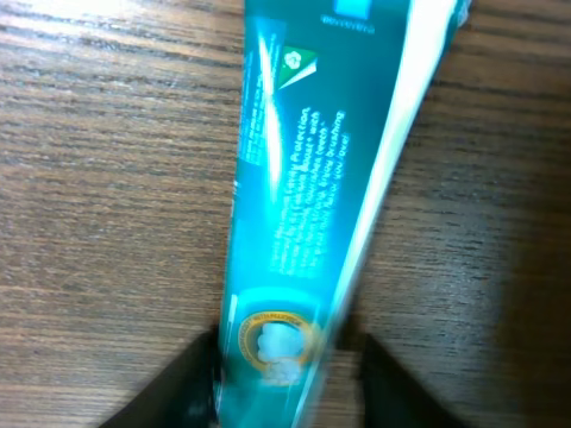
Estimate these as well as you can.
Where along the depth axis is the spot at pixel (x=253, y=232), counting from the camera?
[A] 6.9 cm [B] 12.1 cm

A

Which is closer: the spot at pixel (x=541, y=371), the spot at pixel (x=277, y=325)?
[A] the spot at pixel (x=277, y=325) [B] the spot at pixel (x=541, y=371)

A

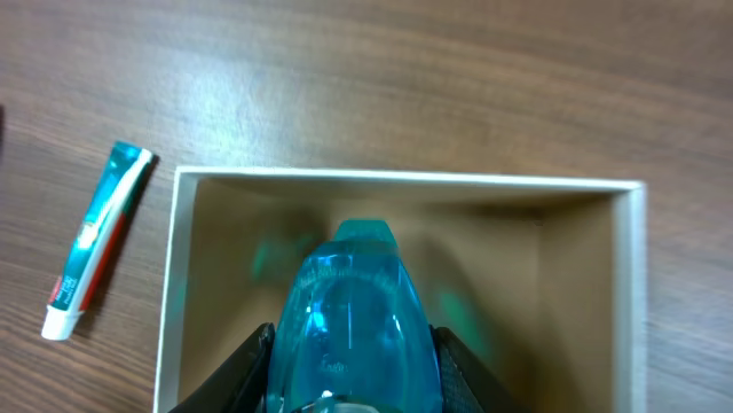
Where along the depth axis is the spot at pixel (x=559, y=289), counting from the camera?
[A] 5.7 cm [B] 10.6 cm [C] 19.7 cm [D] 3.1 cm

C

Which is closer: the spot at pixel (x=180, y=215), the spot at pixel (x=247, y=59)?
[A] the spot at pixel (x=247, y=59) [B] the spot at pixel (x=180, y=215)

B

